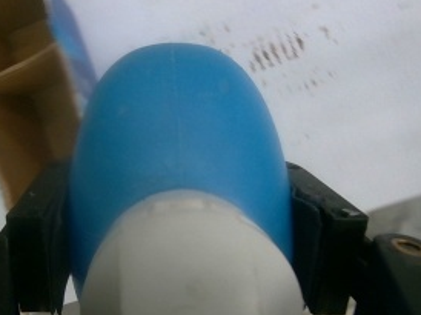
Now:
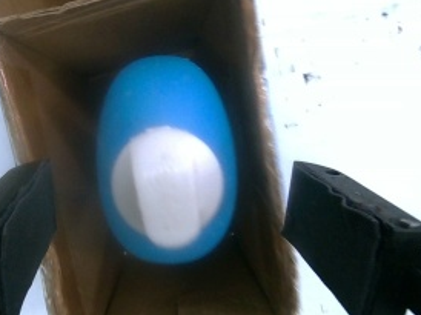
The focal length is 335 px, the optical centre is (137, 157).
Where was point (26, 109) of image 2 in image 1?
out of view
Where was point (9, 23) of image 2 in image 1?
out of view
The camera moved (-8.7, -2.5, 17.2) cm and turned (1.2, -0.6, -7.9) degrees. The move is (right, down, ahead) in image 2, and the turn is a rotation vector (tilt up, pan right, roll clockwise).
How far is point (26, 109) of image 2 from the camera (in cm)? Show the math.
Same point in image 1: out of view, so can't triangulate
Estimated depth ≈ 14.3 cm
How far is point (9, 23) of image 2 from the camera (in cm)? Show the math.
Same point in image 1: out of view, so can't triangulate
Estimated depth ≈ 12.5 cm
